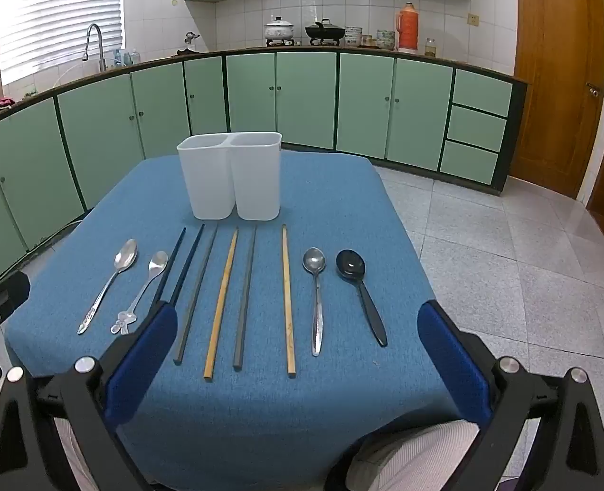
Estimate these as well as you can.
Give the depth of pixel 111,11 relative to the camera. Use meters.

1.247m

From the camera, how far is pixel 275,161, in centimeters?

39.4cm

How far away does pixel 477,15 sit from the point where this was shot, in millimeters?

1312mm

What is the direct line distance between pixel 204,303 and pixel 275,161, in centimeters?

21.3cm

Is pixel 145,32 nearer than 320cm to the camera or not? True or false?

true

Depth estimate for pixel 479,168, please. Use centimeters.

155.8cm

